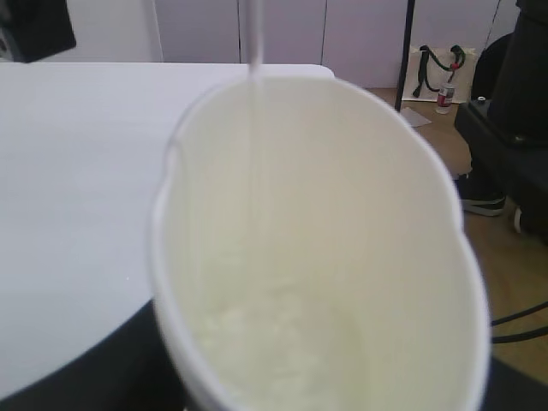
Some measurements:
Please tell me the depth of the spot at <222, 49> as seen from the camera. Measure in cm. 197.3
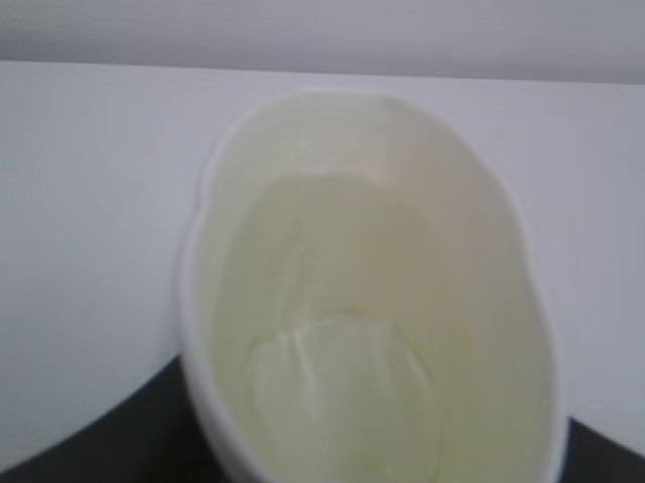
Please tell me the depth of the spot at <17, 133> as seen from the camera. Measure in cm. 23.1
